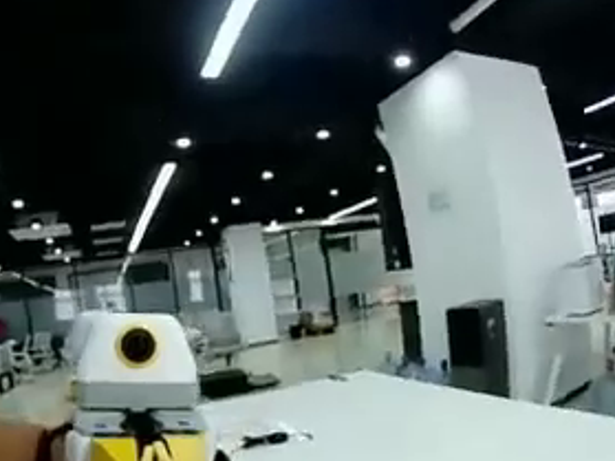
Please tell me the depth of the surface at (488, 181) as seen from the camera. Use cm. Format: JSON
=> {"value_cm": 295.4}
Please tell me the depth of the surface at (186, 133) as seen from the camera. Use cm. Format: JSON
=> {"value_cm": 388.3}
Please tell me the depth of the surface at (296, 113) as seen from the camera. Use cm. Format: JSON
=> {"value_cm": 393.8}
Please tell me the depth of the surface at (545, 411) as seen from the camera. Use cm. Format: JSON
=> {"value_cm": 112.8}
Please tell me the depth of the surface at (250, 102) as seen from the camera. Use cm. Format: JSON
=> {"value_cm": 363.4}
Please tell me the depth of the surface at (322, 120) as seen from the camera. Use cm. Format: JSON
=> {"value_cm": 416.0}
